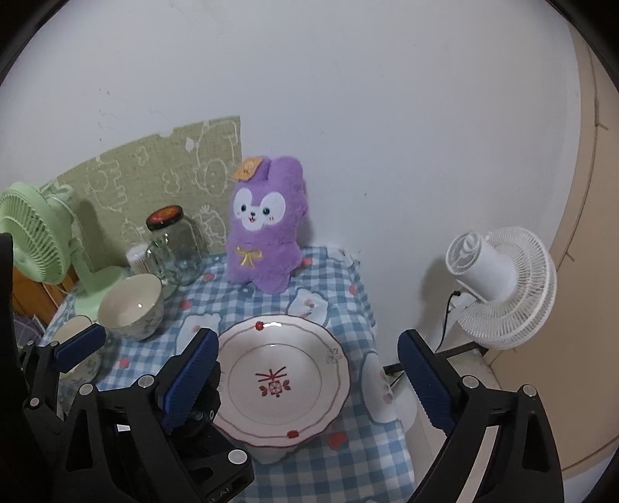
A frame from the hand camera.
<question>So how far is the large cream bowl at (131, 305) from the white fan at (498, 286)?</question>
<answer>68.5 centimeters</answer>
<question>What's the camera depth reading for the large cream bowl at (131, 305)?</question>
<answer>32.2 centimeters</answer>
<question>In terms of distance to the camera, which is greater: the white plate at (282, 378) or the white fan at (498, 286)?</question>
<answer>The white fan</answer>
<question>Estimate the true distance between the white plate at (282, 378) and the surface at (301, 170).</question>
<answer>30.5 centimeters</answer>
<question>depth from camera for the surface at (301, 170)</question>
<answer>35.8 centimeters</answer>
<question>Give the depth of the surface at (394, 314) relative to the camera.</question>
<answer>68.4 centimeters</answer>
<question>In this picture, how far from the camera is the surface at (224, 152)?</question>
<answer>36.8 centimeters</answer>
